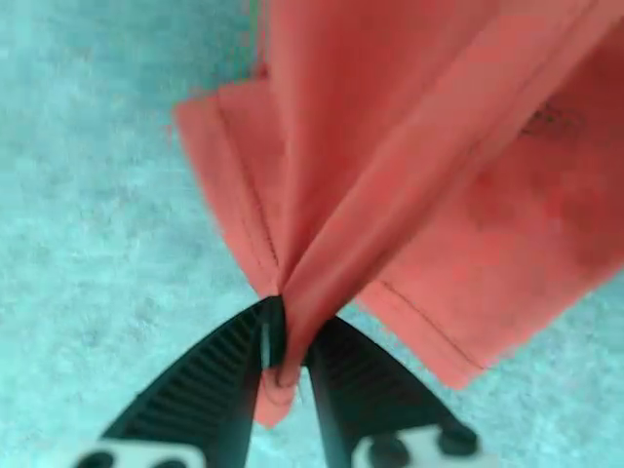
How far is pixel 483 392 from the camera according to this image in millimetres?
198

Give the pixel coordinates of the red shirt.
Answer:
(409, 166)

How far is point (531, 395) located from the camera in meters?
0.195

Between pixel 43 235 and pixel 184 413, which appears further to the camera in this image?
pixel 43 235

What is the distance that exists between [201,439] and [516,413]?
170 mm

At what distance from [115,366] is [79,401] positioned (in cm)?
3.5

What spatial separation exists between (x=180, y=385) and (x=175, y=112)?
12.0cm

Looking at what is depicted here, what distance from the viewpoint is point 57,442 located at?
0.249 metres

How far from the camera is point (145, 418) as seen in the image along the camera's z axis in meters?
0.083

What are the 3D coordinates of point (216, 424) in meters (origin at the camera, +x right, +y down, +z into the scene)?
(-0.018, 0.036, 0.084)

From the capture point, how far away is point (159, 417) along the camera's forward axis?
84mm

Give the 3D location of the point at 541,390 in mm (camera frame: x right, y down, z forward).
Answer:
(101, 68, 194)

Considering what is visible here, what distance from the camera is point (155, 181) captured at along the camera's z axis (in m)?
0.188

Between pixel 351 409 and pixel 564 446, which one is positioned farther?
pixel 564 446

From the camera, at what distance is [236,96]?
6.49 inches

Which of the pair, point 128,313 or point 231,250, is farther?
point 128,313

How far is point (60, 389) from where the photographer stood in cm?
23.5

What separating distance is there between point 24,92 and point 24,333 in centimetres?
12.1
